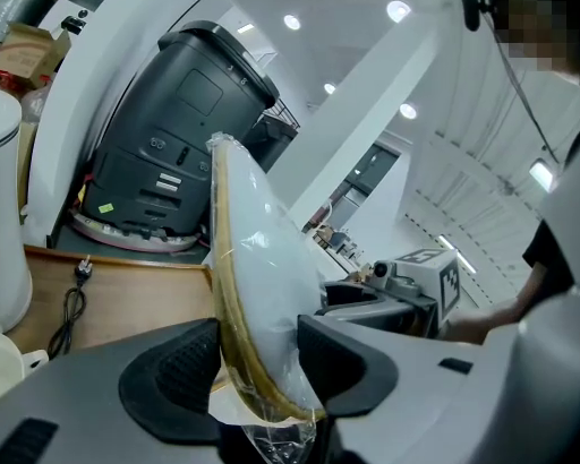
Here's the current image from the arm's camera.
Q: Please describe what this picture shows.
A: The picture is a tilted view from a gripper's camera in a bright indoor space with a high white ceiling, showing a white and tan object in clear plastic wrapping between two black gripper fingers, with a large dark machine and a wooden surface behind it.
Q: Please estimate how far the surface at (407, 206) lies from the point at (181, 123). (in centimeters)
A: 507.6
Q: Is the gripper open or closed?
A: The gripper is partly open, with its fingers closed around an object.
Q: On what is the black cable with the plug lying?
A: On the brown wooden surface.
